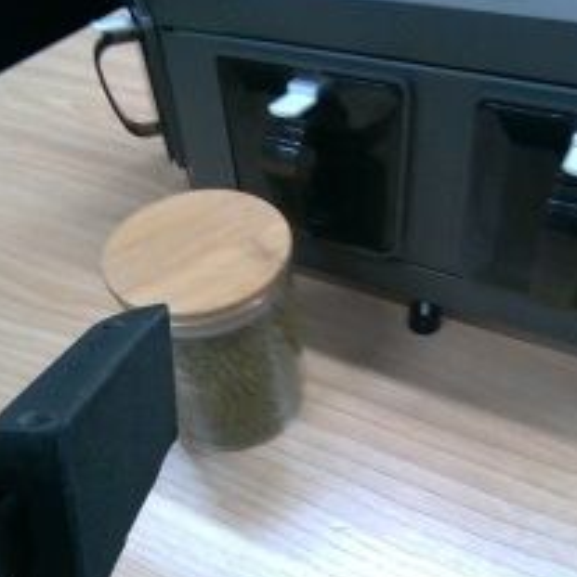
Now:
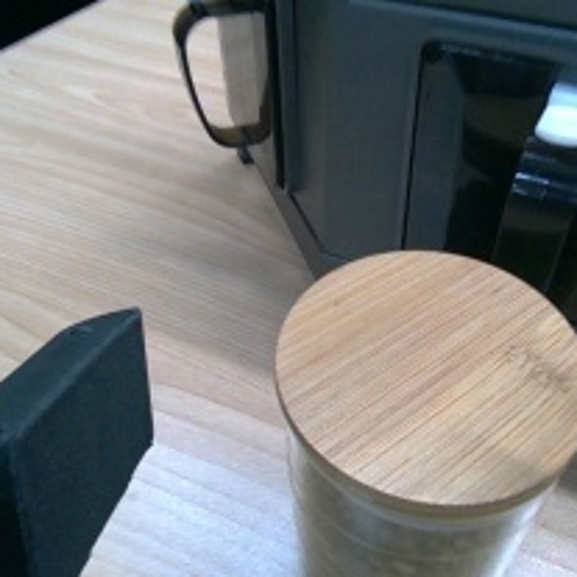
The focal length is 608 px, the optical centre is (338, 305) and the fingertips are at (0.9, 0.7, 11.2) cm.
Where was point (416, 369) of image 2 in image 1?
[183, 251]
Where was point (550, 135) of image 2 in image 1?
[277, 111]
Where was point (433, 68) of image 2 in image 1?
[224, 75]
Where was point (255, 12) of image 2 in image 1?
[140, 40]
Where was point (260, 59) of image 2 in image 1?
[146, 73]
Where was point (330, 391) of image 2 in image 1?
[129, 263]
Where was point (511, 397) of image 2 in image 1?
[234, 264]
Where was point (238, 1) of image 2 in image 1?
[133, 32]
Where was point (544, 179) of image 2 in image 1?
[281, 139]
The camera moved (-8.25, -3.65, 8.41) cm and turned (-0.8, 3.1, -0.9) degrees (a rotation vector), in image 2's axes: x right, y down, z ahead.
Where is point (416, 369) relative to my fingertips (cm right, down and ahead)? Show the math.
In image 1: (183, 251)
Lens distortion: small
With the camera's turn undone = (183, 251) rotated by (0.8, -3.1, 0.9) degrees = (148, 239)
Disparity in x = 148 - 416 = -268 px
Pixels from centre = 148 - 338 = -190 px
Depth = (focal length * move right - pixels from centre * move ahead) / disparity = (608 * (-8.25) - (-190) * 8.41) / (-268) = (-5016 - (-1597.9)) / (-268) = -3418.1 / (-268) = 12.8 cm
Right of the camera = (x - centre x) * depth / focal length = (416 - 338) * 12.8 / 608 = 1.6 cm
Down from the camera = (y - centre y) * depth / focal length = (369 - 305) * 12.8 / 608 = 1.3 cm
Offset = (right, down, depth) - fingertips = (1.6, 1.3, 12.8) - (0.9, 0.7, 11.2) = (0.7, 0.6, 1.6) cm
Would closing now pinch that exact spot? maybe
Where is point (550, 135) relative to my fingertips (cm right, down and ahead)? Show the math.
In image 1: (277, 111)
Lens distortion: small
With the camera's turn undone = (277, 111) rotated by (0.8, -3.1, 0.9) degrees = (246, 99)
Disparity in x = 246 - 550 = -304 px
Pixels from centre = 246 - 338 = -92 px
Depth = (focal length * move right - pixels from centre * move ahead) / disparity = (608 * (-8.25) - (-92) * 8.41) / (-304) = (-5016 - (-773.72)) / (-304) = -4242.28 / (-304) = 14.0 cm
Right of the camera = (x - centre x) * depth / focal length = (550 - 338) * 14.0 / 608 = 4.9 cm
Down from the camera = (y - centre y) * depth / focal length = (135 - 305) * 14.0 / 608 = -3.9 cm
Offset = (right, down, depth) - fingertips = (4.9, -3.9, 14.0) - (0.9, 0.7, 11.2) = (4.0, -4.6, 2.8) cm
Would closing now pinch that exact spot? no
